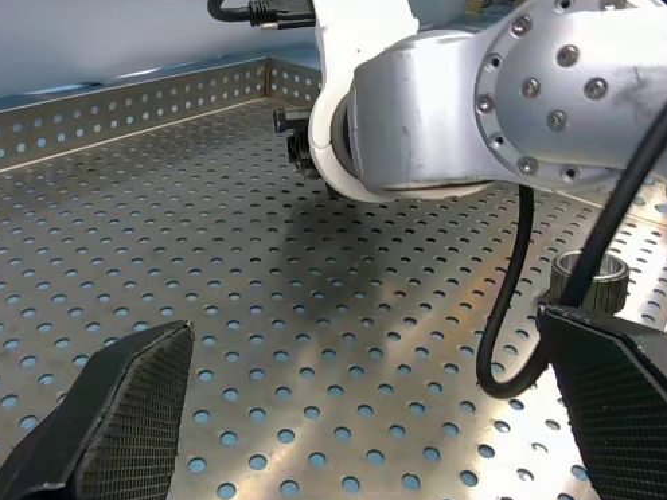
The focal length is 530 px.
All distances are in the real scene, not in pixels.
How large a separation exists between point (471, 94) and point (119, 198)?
293 mm

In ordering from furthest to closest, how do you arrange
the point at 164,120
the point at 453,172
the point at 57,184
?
the point at 164,120
the point at 57,184
the point at 453,172

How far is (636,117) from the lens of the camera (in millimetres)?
155

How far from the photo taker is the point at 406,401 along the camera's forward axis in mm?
261

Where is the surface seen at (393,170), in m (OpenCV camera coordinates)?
(0.023, -0.031, 0.206)

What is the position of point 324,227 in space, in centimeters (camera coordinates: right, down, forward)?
(-0.7, -1.6, 38.3)

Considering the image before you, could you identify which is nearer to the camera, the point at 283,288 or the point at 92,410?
the point at 92,410

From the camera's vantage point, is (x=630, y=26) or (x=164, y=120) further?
(x=164, y=120)

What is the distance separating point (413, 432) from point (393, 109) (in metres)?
0.145

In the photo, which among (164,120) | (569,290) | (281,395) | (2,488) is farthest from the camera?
(164,120)

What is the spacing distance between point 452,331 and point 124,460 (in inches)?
9.89

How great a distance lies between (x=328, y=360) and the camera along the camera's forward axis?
27.8 centimetres

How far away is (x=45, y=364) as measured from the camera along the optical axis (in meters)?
0.260

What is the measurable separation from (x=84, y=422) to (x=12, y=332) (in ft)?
0.821

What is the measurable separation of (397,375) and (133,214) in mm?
225

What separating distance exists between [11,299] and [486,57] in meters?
0.279

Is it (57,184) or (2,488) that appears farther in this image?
(57,184)

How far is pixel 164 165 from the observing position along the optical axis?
44.1cm

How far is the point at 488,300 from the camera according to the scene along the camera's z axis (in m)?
0.330

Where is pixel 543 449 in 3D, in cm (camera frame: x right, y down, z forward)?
(9.6, 9.2, 24.4)

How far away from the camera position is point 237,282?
1.066ft

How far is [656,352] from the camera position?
7.9 cm

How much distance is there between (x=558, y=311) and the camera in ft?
0.345
